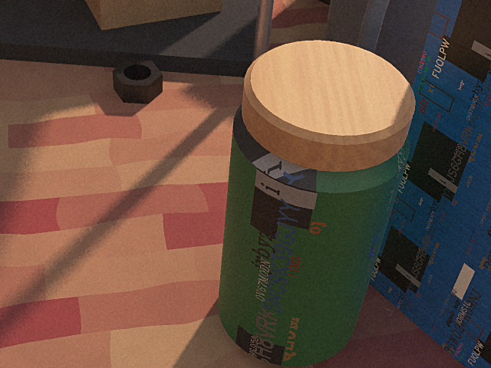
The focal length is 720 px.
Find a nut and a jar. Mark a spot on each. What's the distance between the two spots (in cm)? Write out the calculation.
Nut: pixel (137, 81), depth ~ 42.0 cm
Jar: pixel (309, 196), depth ~ 23.0 cm
Difference in the image plane ~ 10.5 cm
Depth difference = 42.0 - 23.0 = 19.0 cm
Distance = sqrt(difference in the image plane**2 + depth difference**2) = sqrt(10.5**2 + 19.0**2) = 21.7 cm
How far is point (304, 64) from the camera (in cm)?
24.4
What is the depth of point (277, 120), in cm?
22.2
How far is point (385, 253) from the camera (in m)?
0.320
